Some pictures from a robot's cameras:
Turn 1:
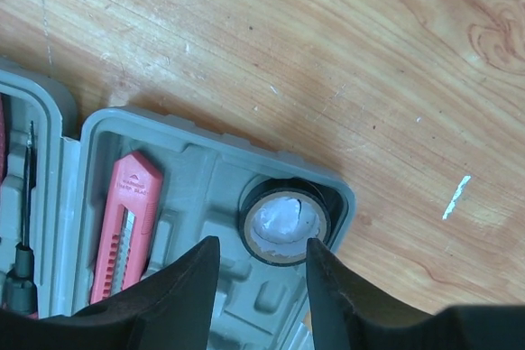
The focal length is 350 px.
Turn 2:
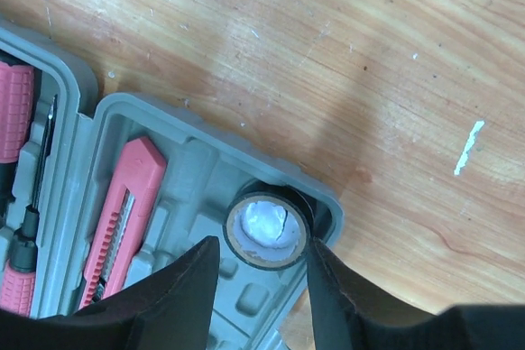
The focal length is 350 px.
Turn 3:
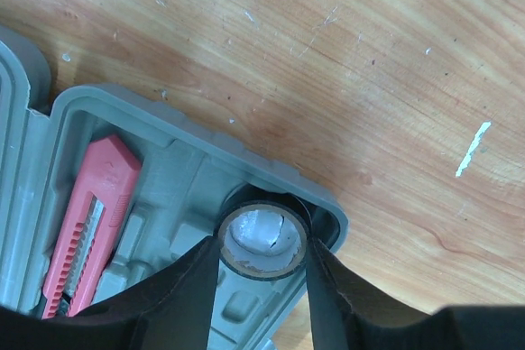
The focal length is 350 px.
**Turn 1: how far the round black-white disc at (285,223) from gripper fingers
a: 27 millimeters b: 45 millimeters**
a

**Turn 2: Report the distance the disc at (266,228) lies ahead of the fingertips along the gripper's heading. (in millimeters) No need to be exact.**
18 millimeters

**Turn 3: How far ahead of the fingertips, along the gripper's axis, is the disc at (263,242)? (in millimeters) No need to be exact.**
7 millimeters

